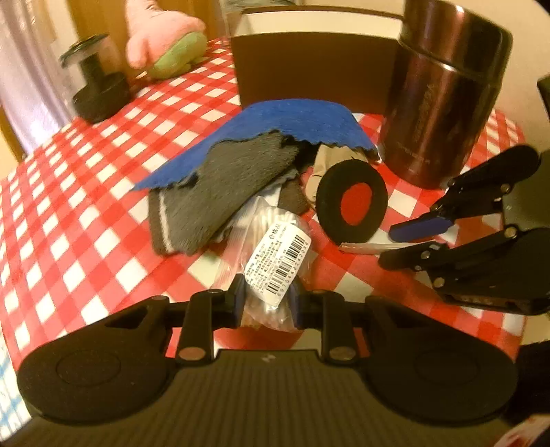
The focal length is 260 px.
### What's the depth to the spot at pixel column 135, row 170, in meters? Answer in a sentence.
Looking through the camera, the spot at pixel column 135, row 170 is about 0.294 m away.

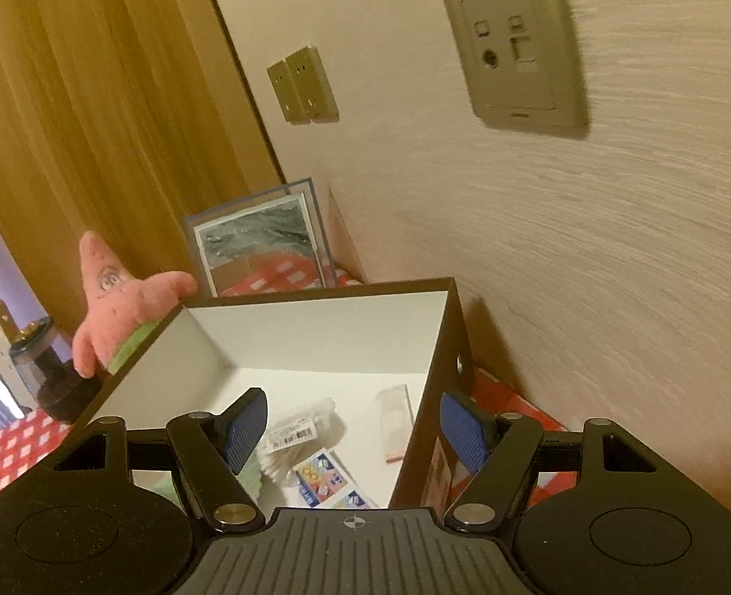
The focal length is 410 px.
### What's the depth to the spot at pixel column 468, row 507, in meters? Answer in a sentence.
Looking through the camera, the spot at pixel column 468, row 507 is about 0.063 m away.

